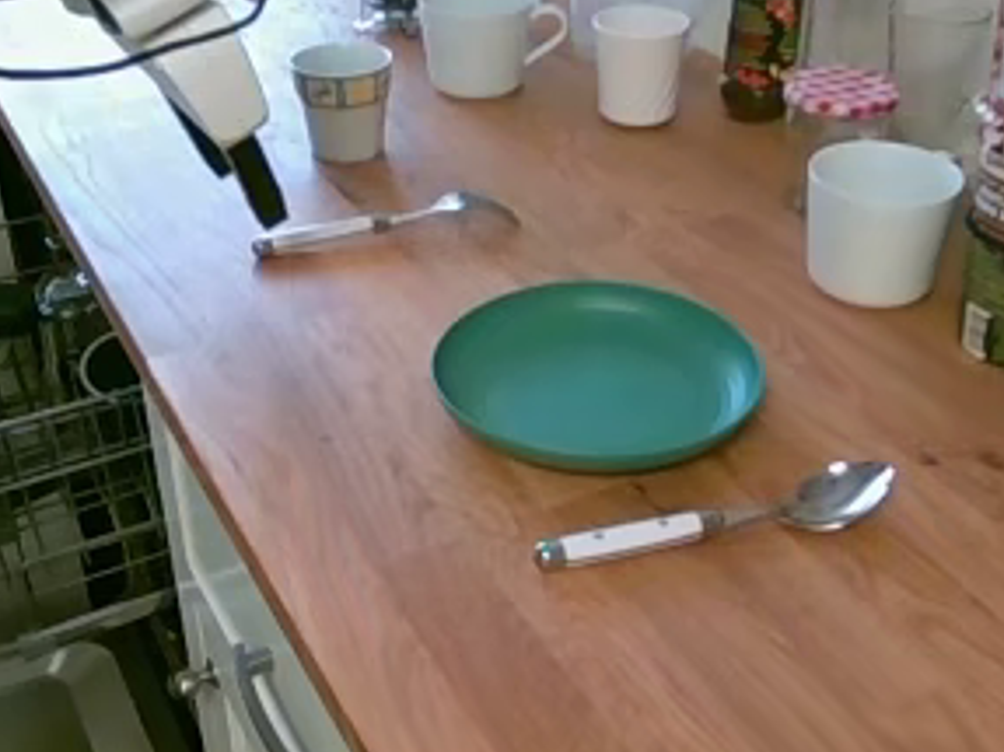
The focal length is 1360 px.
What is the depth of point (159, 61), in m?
0.752
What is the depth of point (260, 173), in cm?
86.2
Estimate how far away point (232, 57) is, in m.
0.767
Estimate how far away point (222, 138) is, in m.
0.785
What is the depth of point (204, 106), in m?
0.771
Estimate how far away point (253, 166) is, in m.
0.855
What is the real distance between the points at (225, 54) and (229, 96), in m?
0.024
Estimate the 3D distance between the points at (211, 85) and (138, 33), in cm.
4.9
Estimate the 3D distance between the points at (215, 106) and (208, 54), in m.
0.030
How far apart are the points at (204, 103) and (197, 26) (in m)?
0.042
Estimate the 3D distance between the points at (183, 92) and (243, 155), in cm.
8.8
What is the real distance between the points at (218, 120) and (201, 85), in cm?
2.3
